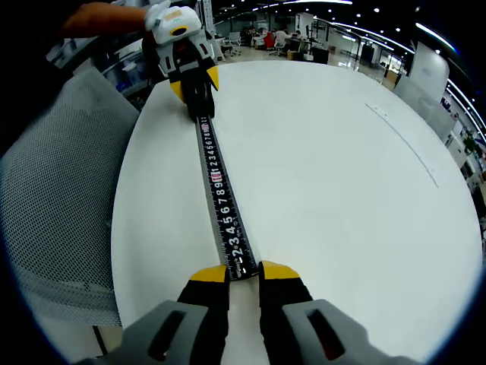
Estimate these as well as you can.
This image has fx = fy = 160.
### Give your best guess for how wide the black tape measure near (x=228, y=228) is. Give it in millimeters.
about 26 millimeters

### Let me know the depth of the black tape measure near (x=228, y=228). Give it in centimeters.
about 13.4 centimeters

